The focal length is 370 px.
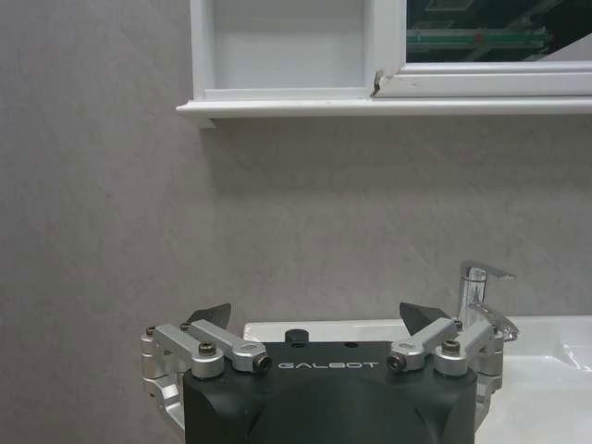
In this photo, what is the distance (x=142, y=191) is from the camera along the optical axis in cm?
68.3

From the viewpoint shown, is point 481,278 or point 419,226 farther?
point 419,226

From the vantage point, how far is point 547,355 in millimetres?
680

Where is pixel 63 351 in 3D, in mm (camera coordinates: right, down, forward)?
(-463, 246, 715)

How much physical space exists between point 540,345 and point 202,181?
710 mm

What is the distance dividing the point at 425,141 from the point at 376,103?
17.3cm

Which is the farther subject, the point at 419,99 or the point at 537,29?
the point at 537,29

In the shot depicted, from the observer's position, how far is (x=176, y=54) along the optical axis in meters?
0.659

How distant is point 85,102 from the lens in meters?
0.668

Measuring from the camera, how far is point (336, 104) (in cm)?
54.5

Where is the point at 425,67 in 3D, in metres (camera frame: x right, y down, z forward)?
(0.196, -0.242, 0.550)

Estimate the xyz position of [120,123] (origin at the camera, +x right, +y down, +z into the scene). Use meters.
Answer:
(-0.327, -0.192, 0.672)

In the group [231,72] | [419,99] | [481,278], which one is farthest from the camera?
[231,72]

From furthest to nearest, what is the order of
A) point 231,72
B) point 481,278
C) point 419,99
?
point 231,72 → point 481,278 → point 419,99

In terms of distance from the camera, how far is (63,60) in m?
0.661

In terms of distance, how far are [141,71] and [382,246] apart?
55.0 centimetres

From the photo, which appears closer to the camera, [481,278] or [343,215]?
[481,278]

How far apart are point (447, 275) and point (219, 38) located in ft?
1.992

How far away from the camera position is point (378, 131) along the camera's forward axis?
0.668 m

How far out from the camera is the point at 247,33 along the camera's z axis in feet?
2.131

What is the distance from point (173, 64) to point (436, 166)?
0.518m

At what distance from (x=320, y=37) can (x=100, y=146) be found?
452mm

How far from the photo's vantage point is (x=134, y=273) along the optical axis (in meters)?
0.698
